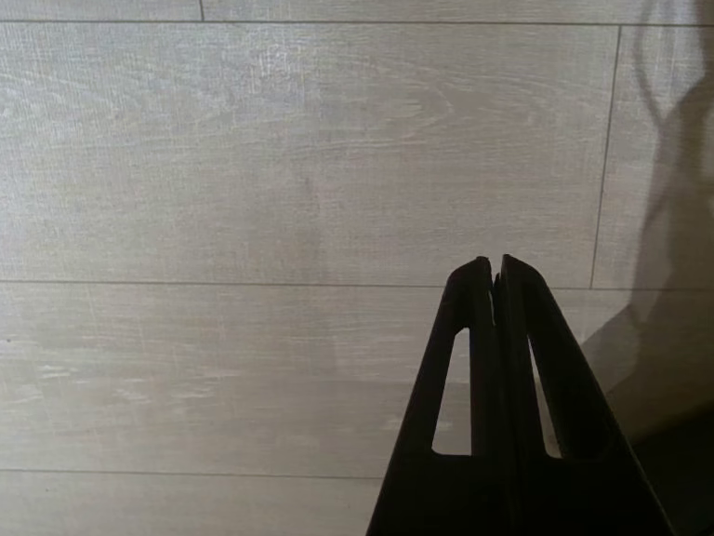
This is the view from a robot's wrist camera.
Q: I'd like the distance from the camera to point [616, 55]. Answer in cm. Format: JSON
A: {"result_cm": 40.2}
Q: Does point [686, 133] or point [257, 297] sit farther from the camera? Format: JSON
A: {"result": "point [257, 297]"}
Q: Let me know the depth of point [688, 303]. Answer in cm. Format: JSON
A: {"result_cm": 45.4}
Q: Estimate how far from the lens point [710, 429] is. Answer in cm. Format: JSON
A: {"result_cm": 46.0}
Q: Could you figure out which of point [186, 259] and point [624, 119] is farther away? Format: JSON
A: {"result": "point [186, 259]"}
Q: Find the real distance, not the image one, between point [616, 55] and point [710, 429]. Answer in cm. Format: JSON
A: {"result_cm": 30.6}
